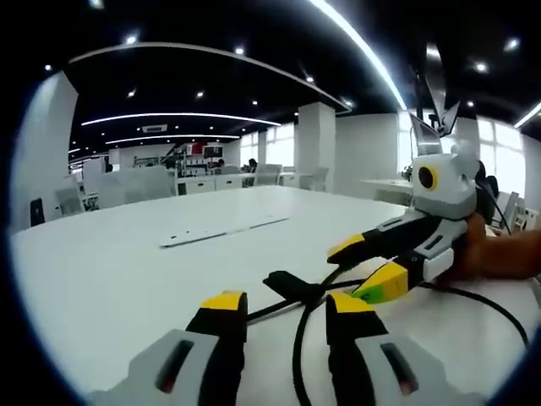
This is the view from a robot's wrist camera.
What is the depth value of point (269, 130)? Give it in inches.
236.6
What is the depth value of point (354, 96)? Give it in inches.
137.5
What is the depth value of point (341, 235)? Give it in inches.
12.8
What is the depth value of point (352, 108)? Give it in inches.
160.7
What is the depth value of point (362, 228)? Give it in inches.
14.0
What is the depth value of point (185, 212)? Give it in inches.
18.9
